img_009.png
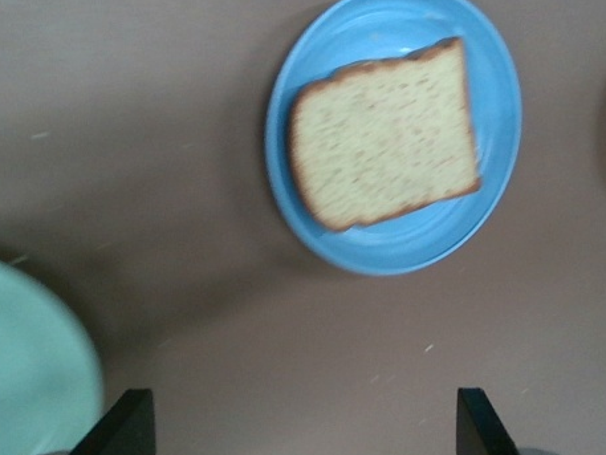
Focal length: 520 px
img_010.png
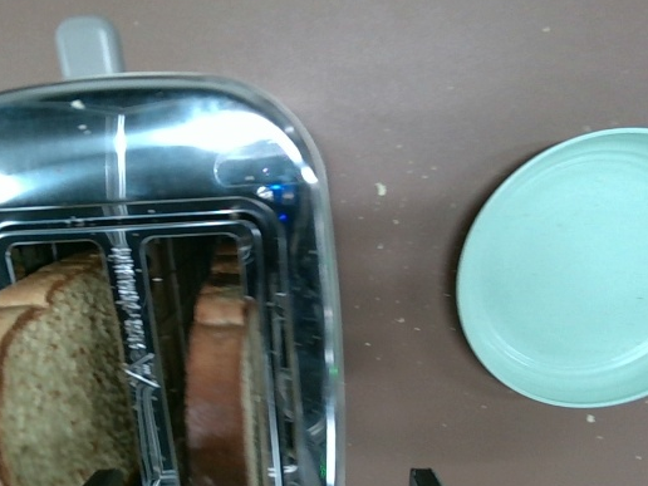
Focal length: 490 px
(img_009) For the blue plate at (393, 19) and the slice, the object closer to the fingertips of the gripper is the slice.
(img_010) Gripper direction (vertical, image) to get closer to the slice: up.
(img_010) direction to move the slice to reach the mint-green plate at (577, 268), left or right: right
